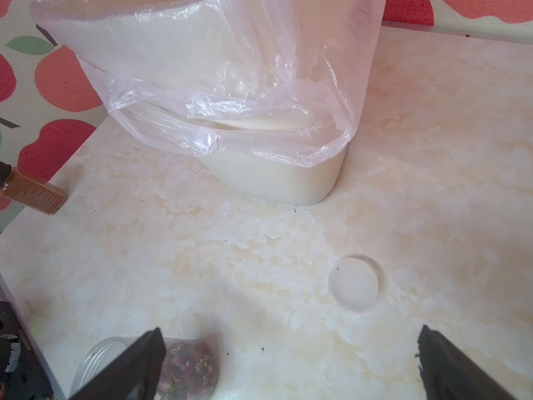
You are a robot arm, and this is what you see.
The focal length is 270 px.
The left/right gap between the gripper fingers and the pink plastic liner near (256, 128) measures 2.3 centimeters left.
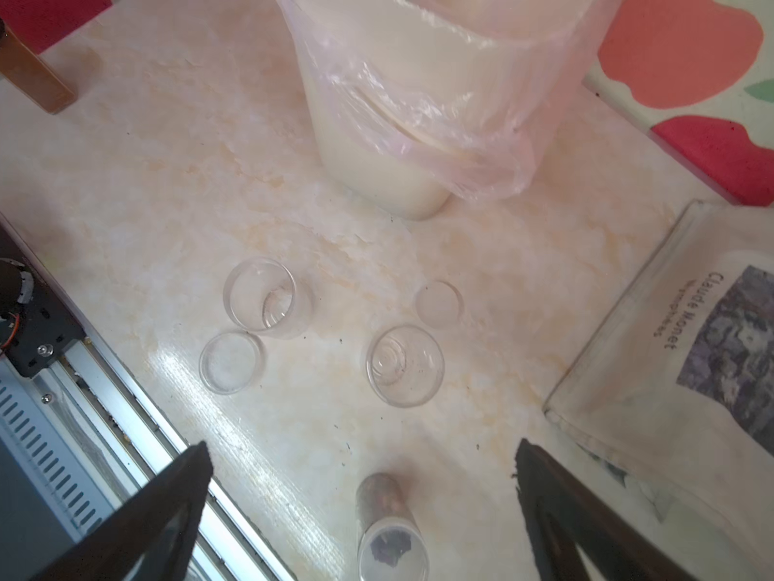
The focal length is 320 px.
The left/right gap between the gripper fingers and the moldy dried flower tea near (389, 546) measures 2.1 centimeters right.
